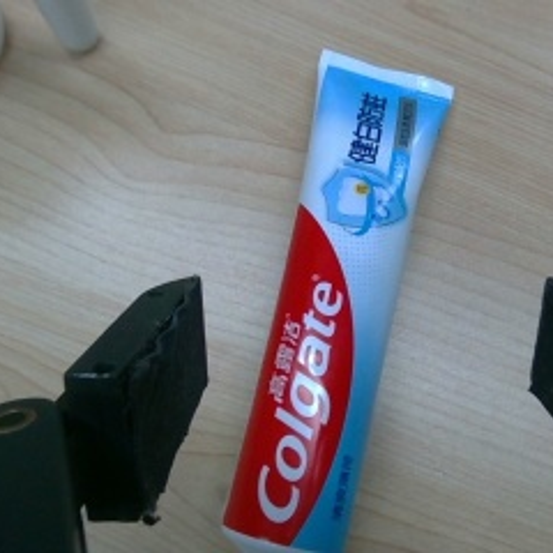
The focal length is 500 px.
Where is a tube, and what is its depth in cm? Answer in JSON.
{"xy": [335, 335], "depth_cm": 15.5}
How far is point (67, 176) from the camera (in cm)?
19.9
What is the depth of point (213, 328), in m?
0.185
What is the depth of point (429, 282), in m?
0.196
